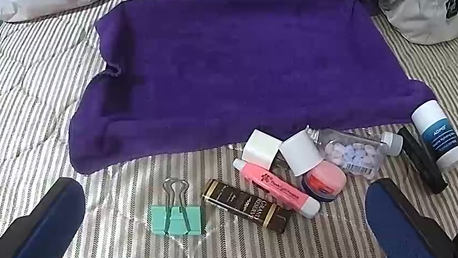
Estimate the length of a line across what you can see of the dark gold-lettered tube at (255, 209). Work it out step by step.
Physical span ~ 7.8 cm
Endpoints: (204, 189), (288, 222)
Span in pixels = sqrt((288 - 204)**2 + (222 - 189)**2) = 90 px
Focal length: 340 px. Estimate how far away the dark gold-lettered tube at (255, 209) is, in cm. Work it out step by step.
Distance from the camera = focal length * physical span / span in pixels = 340 * 7.8 / 90 = 29.5 cm
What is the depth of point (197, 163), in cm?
31.2
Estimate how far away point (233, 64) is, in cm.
39.8
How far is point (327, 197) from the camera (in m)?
0.277
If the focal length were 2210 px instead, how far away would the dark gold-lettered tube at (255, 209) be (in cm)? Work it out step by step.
Distance from the camera = focal length * physical span / span in pixels = 2210 * 7.8 / 90 = 191.5 cm
